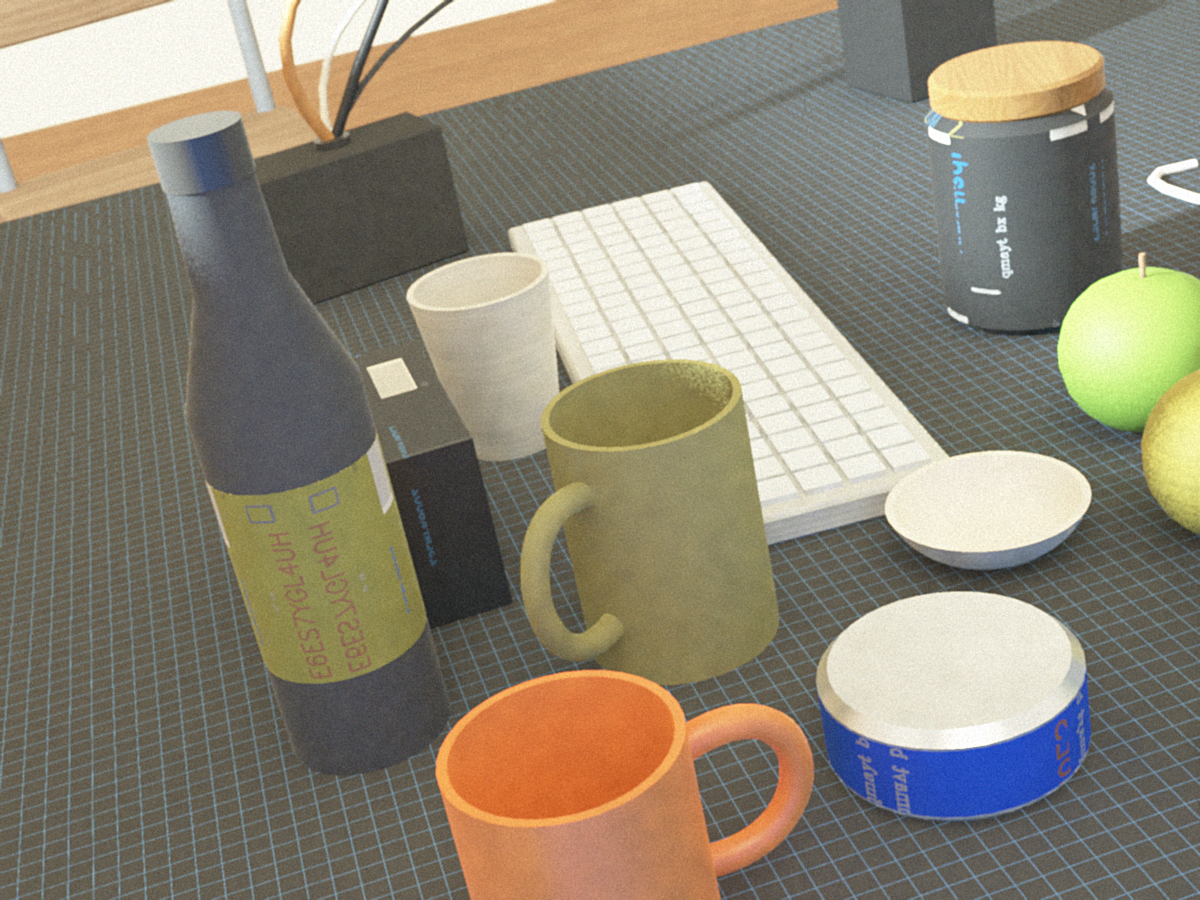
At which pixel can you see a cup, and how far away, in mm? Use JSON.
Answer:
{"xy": [492, 347], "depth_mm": 794}

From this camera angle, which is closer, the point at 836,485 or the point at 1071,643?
the point at 1071,643

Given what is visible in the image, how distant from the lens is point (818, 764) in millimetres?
580

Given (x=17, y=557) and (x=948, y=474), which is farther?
(x=17, y=557)

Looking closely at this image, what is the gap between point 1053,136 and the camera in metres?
0.792

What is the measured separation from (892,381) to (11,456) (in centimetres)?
47.2

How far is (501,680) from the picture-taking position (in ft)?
2.165

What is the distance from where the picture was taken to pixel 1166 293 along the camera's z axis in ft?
2.311

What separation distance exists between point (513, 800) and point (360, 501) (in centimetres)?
12.1

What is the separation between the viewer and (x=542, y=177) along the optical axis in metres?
1.216

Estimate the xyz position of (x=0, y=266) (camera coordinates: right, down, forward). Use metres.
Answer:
(-0.434, -0.133, 1.268)

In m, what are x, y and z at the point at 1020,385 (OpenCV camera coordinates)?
(0.192, -0.029, 0.798)

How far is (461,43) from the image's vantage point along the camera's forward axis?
188.07 inches

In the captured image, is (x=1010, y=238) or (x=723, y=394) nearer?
(x=723, y=394)

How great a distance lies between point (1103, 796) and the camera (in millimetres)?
539

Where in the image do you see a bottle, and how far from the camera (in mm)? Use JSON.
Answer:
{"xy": [296, 473], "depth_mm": 571}

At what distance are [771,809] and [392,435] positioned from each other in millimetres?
244

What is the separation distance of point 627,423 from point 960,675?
17.4 centimetres

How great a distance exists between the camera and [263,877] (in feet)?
1.906
